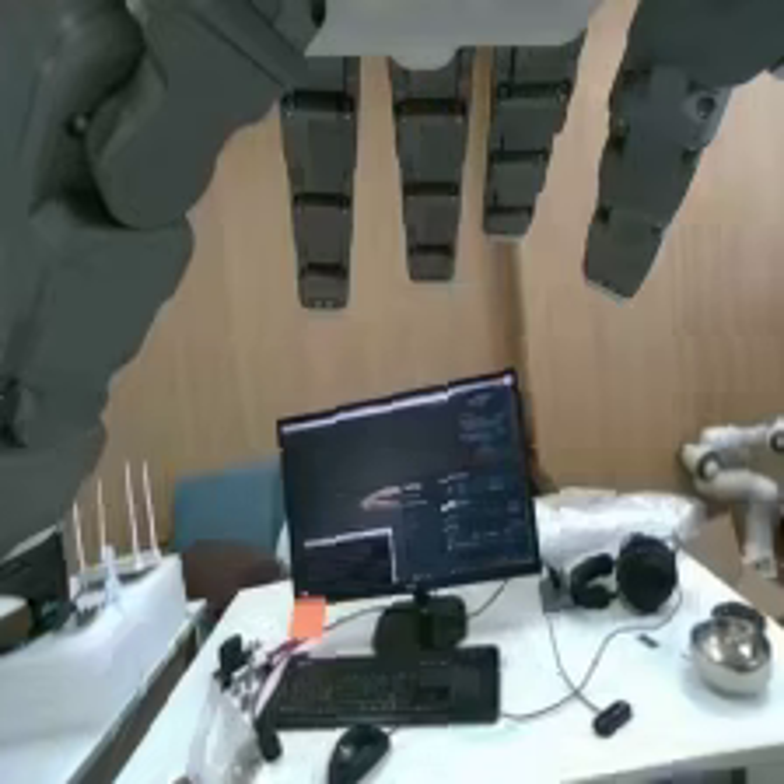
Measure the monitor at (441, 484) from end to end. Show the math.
Physical size ~ 52.0 cm
Edges: (290, 506), (526, 472)
Size in the image = sqrt((526 - 290)**2 + (506 - 472)**2) = 238 px
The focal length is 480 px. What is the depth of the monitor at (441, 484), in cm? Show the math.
Distance = focal length * physical size / size in the image = 480 * 52.0 / 238 = 104.9 cm
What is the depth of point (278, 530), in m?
2.42
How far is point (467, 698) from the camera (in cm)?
82.6
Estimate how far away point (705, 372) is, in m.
2.55
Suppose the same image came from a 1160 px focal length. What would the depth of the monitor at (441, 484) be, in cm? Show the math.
Distance = focal length * physical size / size in the image = 1160 * 52.0 / 238 = 253.4 cm
